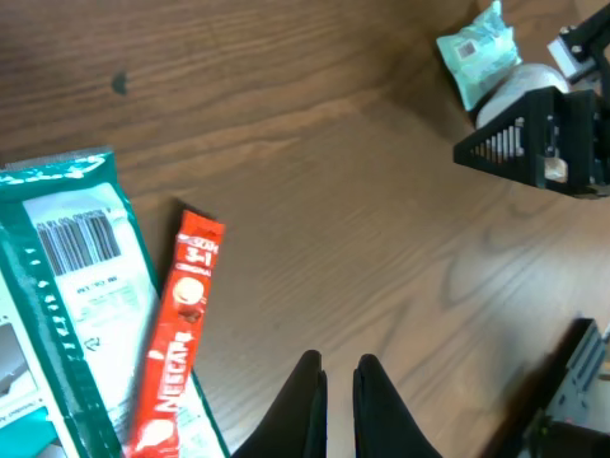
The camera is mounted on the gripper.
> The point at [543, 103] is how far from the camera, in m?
0.261 m.
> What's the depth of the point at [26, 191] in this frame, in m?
0.246 m.
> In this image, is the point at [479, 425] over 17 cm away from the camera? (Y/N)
Y.
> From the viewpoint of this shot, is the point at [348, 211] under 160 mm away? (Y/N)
N.
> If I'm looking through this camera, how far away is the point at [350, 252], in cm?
36.7 cm.
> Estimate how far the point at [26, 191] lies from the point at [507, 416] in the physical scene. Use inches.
19.5 in.
